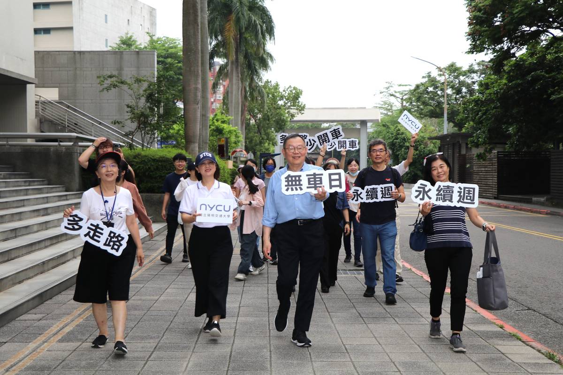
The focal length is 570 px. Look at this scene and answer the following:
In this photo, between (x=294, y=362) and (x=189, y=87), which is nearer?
(x=294, y=362)

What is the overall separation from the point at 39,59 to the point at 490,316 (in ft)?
102

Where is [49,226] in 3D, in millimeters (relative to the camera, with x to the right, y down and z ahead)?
(-4518, 764, 11055)

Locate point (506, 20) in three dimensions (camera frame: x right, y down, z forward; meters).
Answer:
(8.78, -6.50, 22.06)

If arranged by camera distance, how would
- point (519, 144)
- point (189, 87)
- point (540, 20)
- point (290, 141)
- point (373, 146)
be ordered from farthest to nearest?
point (519, 144) → point (540, 20) → point (189, 87) → point (373, 146) → point (290, 141)

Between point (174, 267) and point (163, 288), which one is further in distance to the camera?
point (174, 267)

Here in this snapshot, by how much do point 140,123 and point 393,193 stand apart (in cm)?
1486

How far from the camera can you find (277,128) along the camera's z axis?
54.7 metres

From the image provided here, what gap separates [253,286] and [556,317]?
406 cm

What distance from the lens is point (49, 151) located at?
15227 millimetres

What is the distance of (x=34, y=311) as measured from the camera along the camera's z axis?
6.63m

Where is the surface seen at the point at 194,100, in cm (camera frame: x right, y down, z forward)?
(-277, -279, 1806)

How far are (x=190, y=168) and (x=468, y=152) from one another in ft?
114

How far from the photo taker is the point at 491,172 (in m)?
33.6

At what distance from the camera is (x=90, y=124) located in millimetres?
30391

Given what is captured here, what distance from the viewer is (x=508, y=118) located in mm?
26078

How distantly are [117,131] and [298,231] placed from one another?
27.1m

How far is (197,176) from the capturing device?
20.4 feet

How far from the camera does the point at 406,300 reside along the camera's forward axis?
292 inches

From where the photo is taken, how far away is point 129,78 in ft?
98.8

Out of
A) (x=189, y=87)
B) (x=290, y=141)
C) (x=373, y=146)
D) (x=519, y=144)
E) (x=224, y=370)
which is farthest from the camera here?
(x=519, y=144)

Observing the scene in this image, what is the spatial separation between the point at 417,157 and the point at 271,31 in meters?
24.2

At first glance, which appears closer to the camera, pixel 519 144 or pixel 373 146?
pixel 373 146
